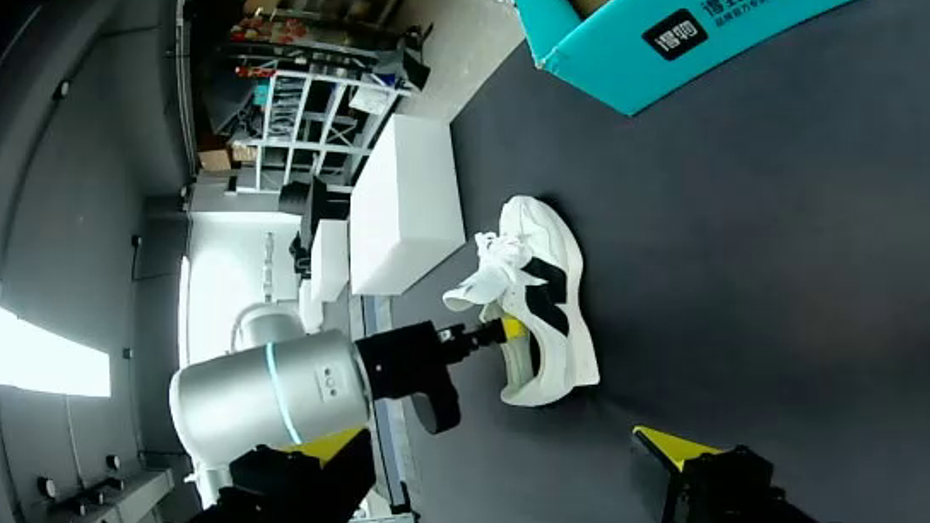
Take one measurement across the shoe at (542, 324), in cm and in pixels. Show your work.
True size ≈ 23.2 cm
Edge pixels: (487, 233), (579, 385)
Size in the image = √((579 − 487)² + (385 − 233)²) = 178 px
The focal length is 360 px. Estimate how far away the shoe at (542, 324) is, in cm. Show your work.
Depth = focal length × true size ÷ size in the image = 360 × 23.2 ÷ 178 = 46.9 cm
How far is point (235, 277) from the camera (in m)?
3.74
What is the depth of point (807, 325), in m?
0.24
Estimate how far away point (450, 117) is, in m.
2.44
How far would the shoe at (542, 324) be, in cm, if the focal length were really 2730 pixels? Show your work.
Depth = focal length × true size ÷ size in the image = 2730 × 23.2 ÷ 178 = 355.8 cm
